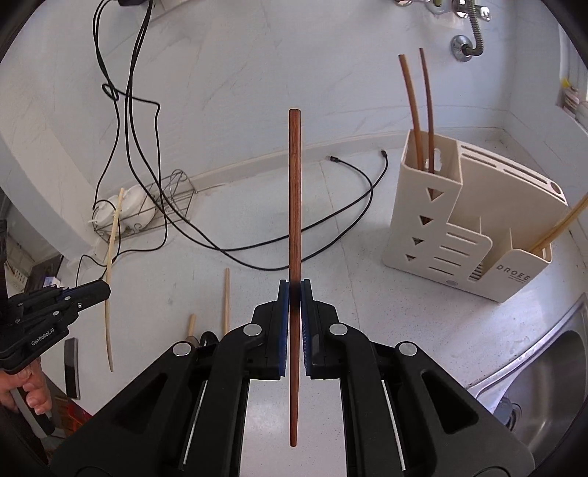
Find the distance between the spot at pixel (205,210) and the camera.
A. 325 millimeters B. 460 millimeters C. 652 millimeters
B
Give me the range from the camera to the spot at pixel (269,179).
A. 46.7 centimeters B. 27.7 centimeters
A
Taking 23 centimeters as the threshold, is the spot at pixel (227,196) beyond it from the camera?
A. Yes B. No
A
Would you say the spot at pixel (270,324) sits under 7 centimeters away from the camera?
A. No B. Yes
A
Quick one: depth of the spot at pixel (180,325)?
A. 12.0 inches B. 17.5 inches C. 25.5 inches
A
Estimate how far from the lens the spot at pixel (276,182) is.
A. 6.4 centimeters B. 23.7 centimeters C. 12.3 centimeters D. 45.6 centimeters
D
